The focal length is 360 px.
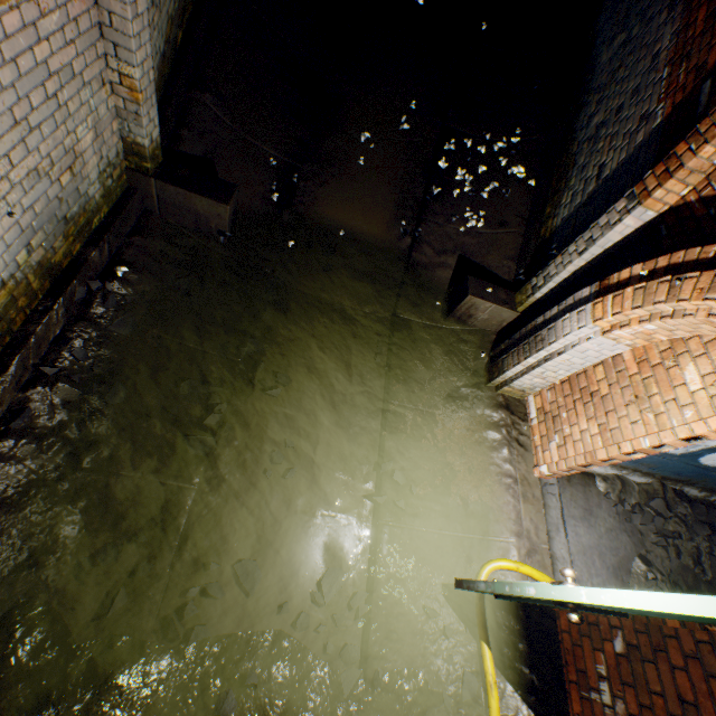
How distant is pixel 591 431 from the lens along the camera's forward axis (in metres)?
3.36

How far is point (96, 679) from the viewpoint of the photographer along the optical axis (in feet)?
7.12

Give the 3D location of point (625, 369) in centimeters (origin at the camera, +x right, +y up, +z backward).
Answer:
(240, -11, -320)

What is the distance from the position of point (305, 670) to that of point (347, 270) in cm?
402

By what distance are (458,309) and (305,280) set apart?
1.93 metres

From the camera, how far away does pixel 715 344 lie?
8.56 ft

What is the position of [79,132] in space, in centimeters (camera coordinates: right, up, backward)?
(-201, 163, -258)

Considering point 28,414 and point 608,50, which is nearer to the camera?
point 28,414

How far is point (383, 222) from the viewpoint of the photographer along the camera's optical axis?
15.8ft

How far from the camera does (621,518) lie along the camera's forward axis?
398cm

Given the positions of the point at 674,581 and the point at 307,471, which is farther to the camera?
the point at 674,581

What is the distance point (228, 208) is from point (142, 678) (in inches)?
147

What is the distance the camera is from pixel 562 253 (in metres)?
3.87

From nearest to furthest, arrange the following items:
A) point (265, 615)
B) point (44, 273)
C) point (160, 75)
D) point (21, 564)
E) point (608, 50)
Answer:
point (21, 564) → point (44, 273) → point (265, 615) → point (160, 75) → point (608, 50)

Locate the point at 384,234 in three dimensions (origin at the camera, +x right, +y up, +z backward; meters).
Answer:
(0.35, 1.66, -4.82)

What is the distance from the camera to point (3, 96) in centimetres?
192

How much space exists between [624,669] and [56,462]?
4.37 m

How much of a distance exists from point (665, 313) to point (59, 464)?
4.55 meters

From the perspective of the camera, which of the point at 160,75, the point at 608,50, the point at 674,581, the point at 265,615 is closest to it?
the point at 265,615

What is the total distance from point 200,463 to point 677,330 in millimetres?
3951

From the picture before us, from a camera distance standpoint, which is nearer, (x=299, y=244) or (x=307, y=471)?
(x=307, y=471)

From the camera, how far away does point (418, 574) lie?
3.26 metres

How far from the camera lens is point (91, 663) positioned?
2.23 m
